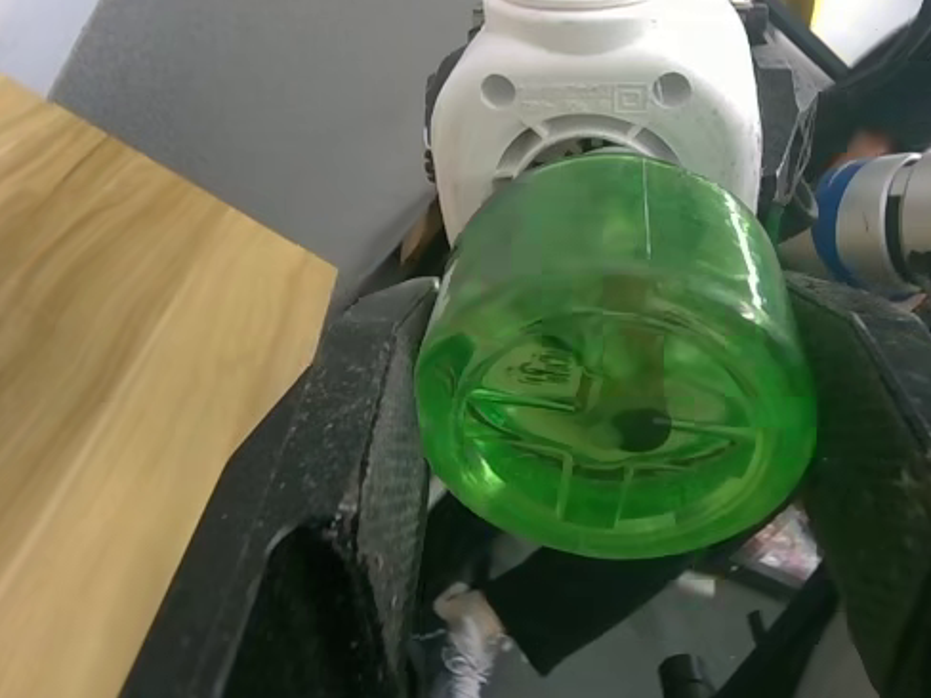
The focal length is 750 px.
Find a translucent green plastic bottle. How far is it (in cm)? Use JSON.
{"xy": [615, 391], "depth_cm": 8.4}
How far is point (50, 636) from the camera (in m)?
0.29
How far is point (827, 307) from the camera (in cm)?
8.2
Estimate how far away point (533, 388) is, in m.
0.09
